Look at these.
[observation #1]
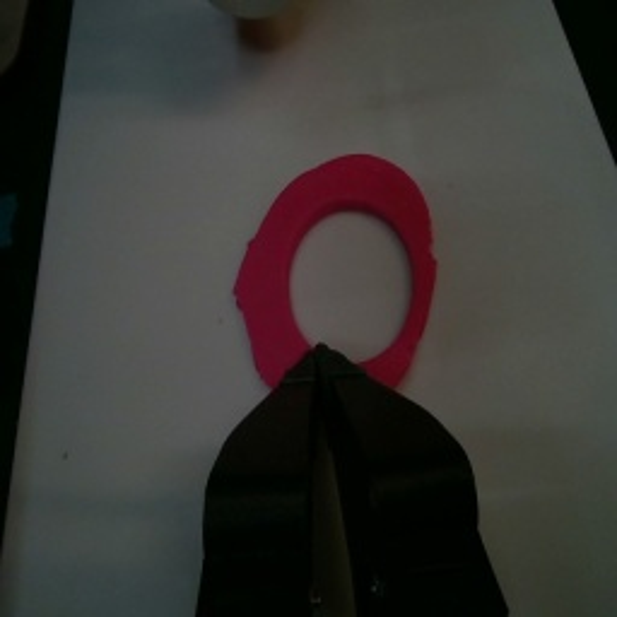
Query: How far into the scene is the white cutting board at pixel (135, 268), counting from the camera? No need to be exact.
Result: 16 cm.
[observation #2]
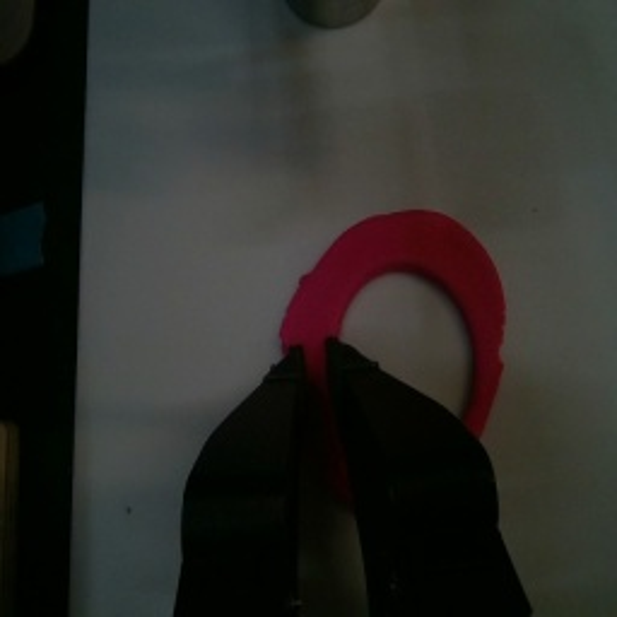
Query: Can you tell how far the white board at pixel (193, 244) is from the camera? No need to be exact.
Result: 16 cm.
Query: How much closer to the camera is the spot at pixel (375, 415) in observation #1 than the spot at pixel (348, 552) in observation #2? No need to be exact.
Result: 4 cm.
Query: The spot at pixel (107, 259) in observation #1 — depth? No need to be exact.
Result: 17 cm.
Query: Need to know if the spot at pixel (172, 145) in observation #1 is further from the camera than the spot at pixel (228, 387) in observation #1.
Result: Yes.
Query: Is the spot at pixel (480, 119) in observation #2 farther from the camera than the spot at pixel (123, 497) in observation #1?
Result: Yes.
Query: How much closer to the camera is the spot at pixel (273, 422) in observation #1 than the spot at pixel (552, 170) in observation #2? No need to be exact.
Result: 6 cm.
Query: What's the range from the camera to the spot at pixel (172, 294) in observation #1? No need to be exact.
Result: 16 cm.
